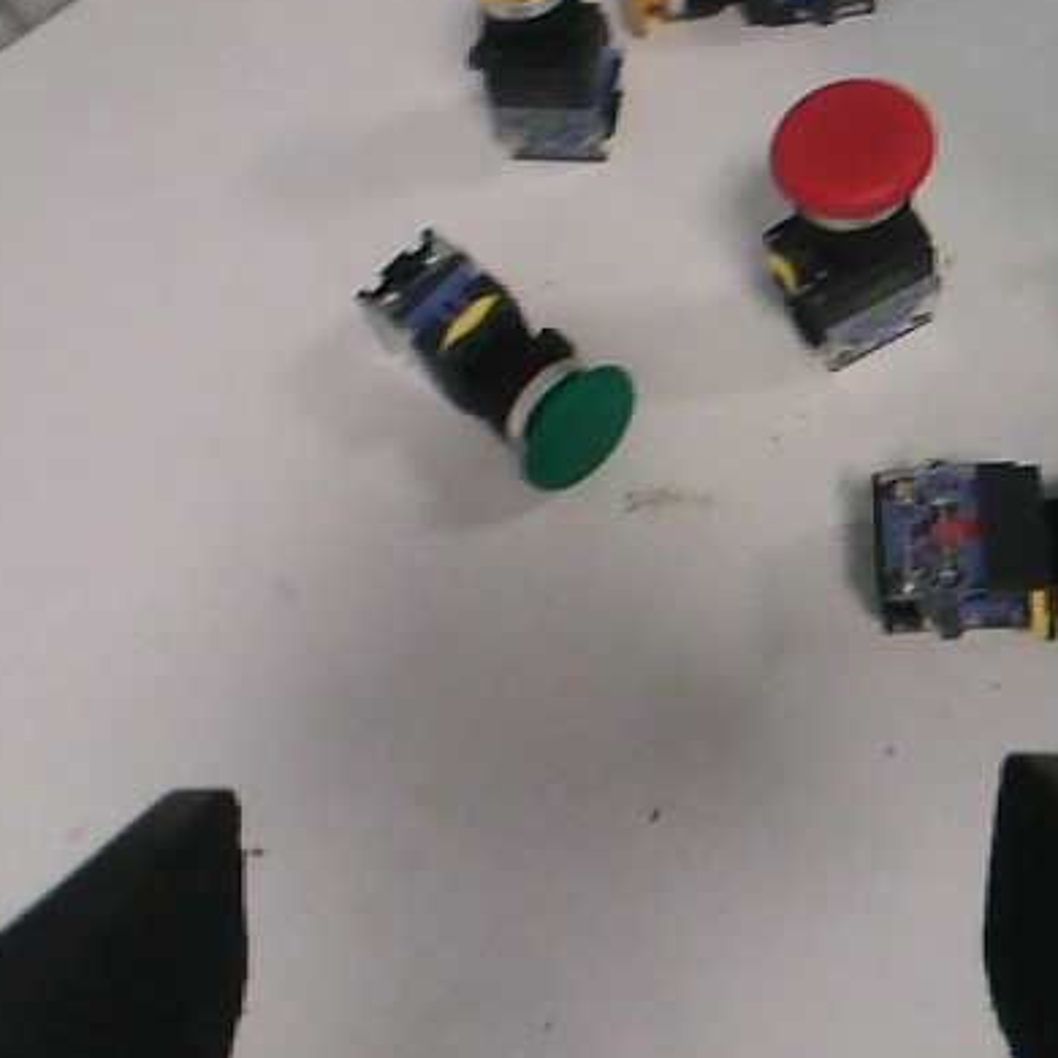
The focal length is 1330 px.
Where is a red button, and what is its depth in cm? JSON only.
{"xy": [855, 145], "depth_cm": 30.8}
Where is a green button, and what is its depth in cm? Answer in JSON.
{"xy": [579, 421], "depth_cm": 34.5}
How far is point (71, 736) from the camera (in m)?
0.358
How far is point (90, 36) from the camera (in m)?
0.468
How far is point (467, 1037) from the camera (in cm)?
30.9
